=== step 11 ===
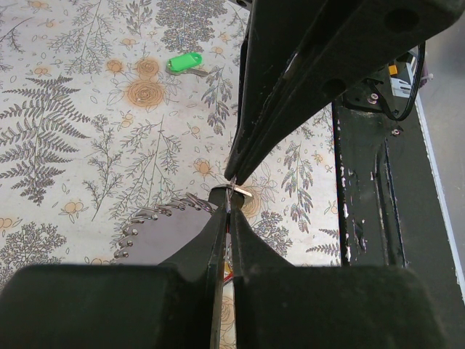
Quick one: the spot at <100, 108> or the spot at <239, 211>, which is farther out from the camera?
the spot at <100, 108>
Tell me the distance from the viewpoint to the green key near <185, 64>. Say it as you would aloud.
thirty-five centimetres
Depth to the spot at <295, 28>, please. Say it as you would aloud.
nine centimetres
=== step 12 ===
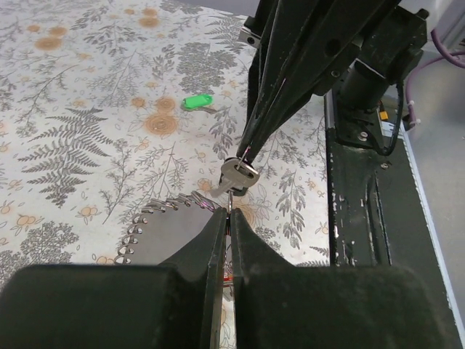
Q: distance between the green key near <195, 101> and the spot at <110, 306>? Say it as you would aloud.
forty-one centimetres
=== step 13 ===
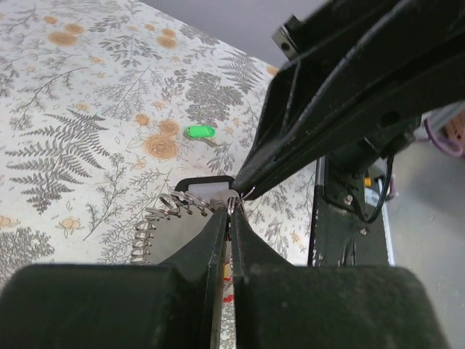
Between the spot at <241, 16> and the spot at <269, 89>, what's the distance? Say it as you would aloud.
fifty-seven centimetres
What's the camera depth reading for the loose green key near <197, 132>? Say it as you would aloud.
forty-two centimetres
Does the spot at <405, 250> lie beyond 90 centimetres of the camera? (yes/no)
no
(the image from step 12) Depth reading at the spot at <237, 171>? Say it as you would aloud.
eighteen centimetres
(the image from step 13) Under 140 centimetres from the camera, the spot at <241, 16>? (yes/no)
yes
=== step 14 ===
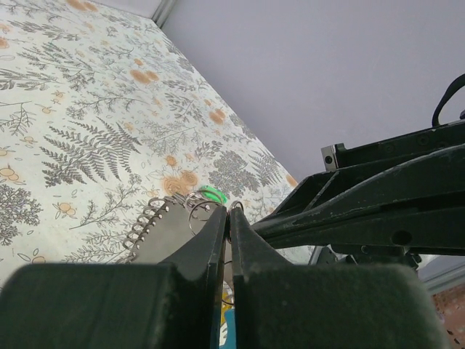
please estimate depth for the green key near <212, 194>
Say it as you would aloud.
forty-four centimetres
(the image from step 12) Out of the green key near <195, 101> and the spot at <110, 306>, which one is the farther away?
the green key near <195, 101>
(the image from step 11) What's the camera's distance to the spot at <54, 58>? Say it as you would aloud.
thirty-three centimetres
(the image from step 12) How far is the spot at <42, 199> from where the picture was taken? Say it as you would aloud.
thirty centimetres
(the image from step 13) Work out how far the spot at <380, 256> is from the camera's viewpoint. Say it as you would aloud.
forty centimetres
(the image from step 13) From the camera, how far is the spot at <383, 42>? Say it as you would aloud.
eleven centimetres
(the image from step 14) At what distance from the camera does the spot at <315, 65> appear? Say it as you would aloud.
sixty-eight centimetres
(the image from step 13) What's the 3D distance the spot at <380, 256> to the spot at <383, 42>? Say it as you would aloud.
thirty-six centimetres
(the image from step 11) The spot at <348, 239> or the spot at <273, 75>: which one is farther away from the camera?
the spot at <348, 239>
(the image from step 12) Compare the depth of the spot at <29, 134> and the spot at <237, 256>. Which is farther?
the spot at <29, 134>
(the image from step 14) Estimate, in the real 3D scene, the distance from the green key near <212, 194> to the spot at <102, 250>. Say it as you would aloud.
twenty centimetres
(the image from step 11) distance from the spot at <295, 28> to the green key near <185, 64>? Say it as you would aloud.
thirty centimetres
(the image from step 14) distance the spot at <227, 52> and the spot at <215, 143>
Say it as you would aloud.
thirty-four centimetres
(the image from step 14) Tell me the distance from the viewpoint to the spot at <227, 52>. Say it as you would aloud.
seventy-six centimetres
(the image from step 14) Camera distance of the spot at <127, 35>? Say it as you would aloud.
sixty-one centimetres
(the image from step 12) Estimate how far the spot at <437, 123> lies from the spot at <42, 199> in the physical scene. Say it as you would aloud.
fifty-eight centimetres
